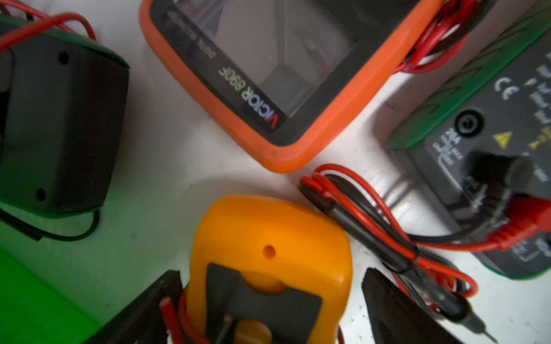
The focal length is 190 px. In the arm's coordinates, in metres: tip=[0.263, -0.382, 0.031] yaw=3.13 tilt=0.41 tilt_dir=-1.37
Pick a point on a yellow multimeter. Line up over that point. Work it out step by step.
Yellow multimeter: at (269, 238)
Spot straight below the gripper: (272, 277)
Offset right in the picture ≈ 0.002 m
Offset up in the picture ≈ 0.028 m
Picture right, in the arm's axes = (cos(yaw), sin(yaw)) = (cos(3.13), sin(3.13)) = (-1.000, 0.012)
Picture up, in the arm's axes = (-sin(yaw), cos(yaw)) = (-0.012, -1.000)
Move = offset right × picture right + offset up × picture up = 0.002 × (-1.000, 0.012) + 0.028 × (-0.012, -1.000) = (-0.002, -0.028) m
Goal = tip + move = (0.263, -0.382) + (-0.002, -0.028) = (0.261, -0.410) m
Distance to move = √((-0.002)² + (-0.028)²) = 0.028 m
Lined up already (within 0.02 m)? 0.028 ≥ 0.02, so no
